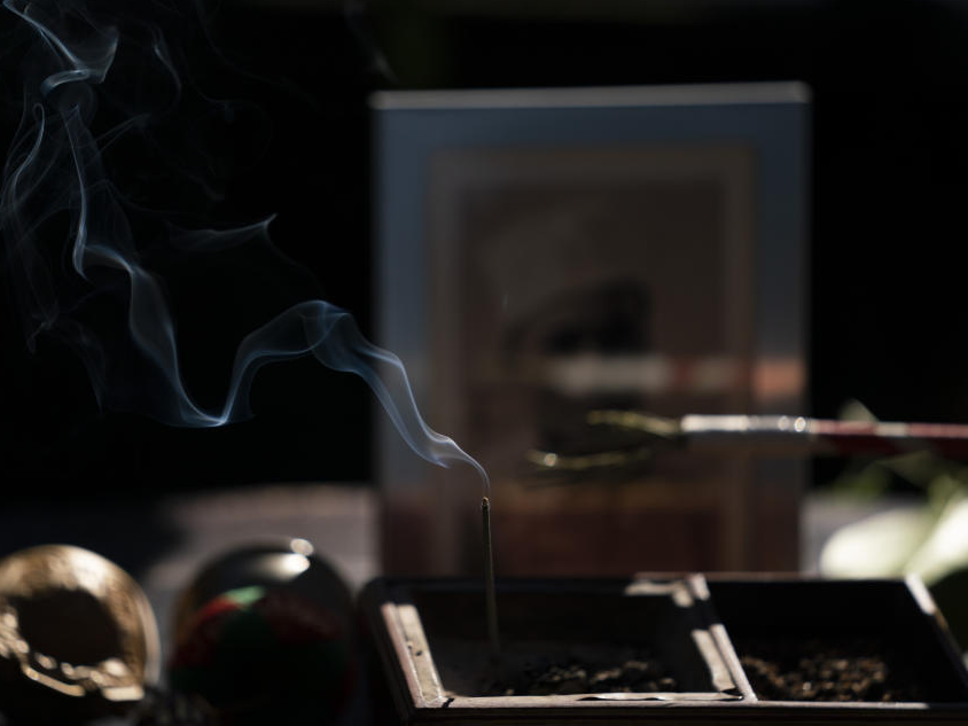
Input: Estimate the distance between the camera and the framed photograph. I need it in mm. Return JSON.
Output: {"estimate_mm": 752}
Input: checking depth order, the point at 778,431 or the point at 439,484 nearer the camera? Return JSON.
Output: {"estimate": "point at 778,431"}
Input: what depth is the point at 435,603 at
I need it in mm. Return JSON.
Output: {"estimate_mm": 546}
